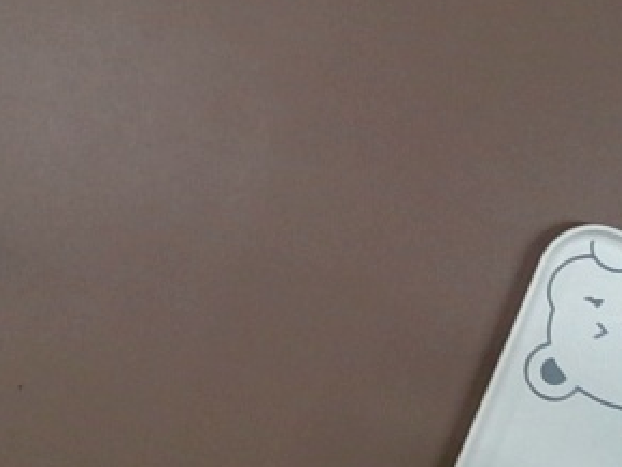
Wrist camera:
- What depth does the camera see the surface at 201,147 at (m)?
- ~0.522 meters
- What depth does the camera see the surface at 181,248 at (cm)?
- ~52.2 centimeters
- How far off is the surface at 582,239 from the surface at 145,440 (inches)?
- ~11.7 inches
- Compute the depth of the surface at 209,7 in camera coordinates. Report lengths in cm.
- ~52.1 centimeters
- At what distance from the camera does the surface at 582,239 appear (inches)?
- ~20.3 inches
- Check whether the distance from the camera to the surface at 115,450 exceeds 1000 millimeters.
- no
